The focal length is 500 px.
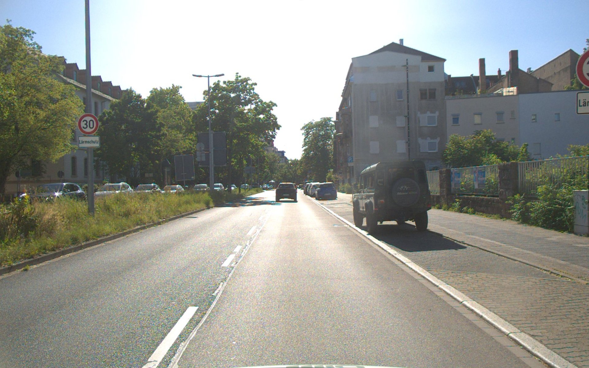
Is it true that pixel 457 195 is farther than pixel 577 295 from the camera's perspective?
Yes

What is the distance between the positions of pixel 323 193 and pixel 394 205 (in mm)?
30923

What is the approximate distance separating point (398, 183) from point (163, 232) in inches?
285

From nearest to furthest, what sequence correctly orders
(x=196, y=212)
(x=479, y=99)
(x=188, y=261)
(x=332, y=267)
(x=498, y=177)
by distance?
1. (x=332, y=267)
2. (x=188, y=261)
3. (x=498, y=177)
4. (x=196, y=212)
5. (x=479, y=99)

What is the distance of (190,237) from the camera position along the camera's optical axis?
13.9m

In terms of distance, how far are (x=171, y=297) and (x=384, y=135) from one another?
224ft

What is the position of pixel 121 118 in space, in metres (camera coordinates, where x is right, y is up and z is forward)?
(-19.78, 6.58, 55.11)

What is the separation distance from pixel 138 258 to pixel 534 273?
7.32 m

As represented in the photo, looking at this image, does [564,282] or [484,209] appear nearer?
[564,282]

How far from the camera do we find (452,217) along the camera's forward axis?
18003 mm

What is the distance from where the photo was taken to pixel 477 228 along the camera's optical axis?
14379 mm

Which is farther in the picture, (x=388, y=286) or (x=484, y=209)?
(x=484, y=209)

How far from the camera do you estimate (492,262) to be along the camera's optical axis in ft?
29.0

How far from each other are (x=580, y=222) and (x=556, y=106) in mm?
65036

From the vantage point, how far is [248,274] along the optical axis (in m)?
8.36

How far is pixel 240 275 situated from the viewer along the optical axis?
27.0 feet

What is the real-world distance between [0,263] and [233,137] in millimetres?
41900

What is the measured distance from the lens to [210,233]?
14955 mm

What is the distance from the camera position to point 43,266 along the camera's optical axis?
891 centimetres

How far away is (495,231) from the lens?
517 inches

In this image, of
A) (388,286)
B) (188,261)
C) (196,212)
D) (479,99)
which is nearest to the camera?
(388,286)

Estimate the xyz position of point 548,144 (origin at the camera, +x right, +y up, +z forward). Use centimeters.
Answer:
(3505, 490, 6960)

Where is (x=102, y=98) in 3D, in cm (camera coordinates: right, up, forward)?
(-2773, 1107, 6989)
